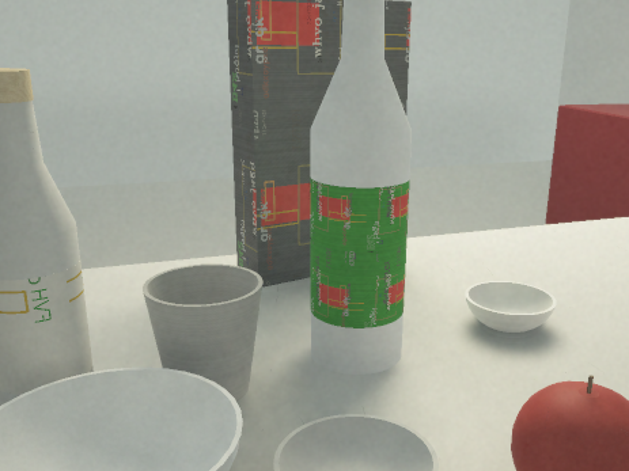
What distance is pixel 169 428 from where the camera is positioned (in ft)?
1.37

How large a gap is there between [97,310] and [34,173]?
10.55 inches

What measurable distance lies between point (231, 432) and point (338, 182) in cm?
19.0

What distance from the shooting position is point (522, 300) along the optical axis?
62.4cm

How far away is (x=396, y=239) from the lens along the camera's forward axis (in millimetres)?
495

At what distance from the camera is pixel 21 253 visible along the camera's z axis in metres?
0.39

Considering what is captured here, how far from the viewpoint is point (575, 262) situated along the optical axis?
769 millimetres

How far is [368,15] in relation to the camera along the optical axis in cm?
46.1

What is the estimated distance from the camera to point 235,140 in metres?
0.69

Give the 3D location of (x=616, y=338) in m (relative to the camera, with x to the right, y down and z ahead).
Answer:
(0.269, 0.092, 0.574)

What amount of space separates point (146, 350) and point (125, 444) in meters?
0.15

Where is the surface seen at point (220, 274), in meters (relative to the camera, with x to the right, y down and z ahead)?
(-0.071, 0.030, 0.512)

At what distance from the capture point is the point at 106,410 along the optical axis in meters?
0.42

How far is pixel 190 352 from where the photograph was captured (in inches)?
17.77

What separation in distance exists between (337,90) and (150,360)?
10.32 inches

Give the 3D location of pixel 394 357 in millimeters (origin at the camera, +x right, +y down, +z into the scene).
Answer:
(65, 98, 529)
